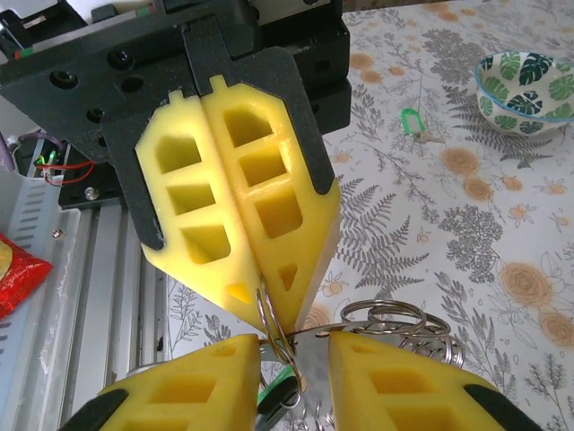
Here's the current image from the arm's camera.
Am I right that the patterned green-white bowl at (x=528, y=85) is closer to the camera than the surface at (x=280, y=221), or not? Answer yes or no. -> No.
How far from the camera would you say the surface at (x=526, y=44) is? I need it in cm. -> 52.0 centimeters or so.
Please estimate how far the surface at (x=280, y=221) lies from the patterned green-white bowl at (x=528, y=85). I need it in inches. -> approx 18.5 inches
